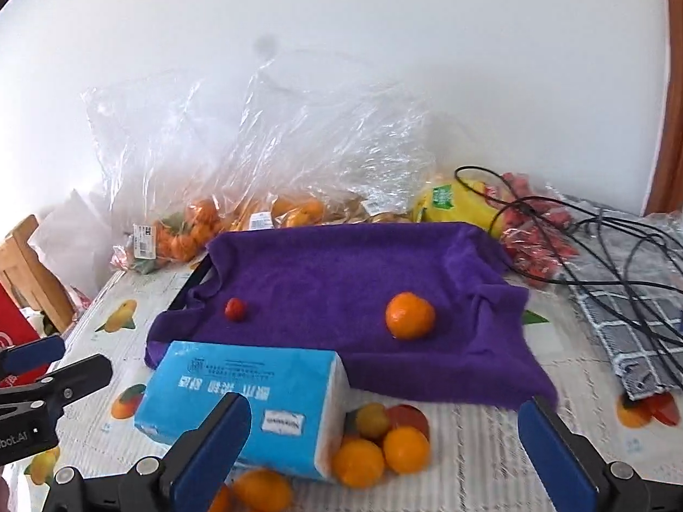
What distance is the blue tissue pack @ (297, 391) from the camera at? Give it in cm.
Roughly 21 cm
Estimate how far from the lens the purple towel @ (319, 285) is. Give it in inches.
Roughly 15 in
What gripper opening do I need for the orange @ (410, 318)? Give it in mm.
Roughly 44 mm
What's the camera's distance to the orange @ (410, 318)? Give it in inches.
Roughly 11 in
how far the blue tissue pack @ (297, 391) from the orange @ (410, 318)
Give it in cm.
Roughly 12 cm
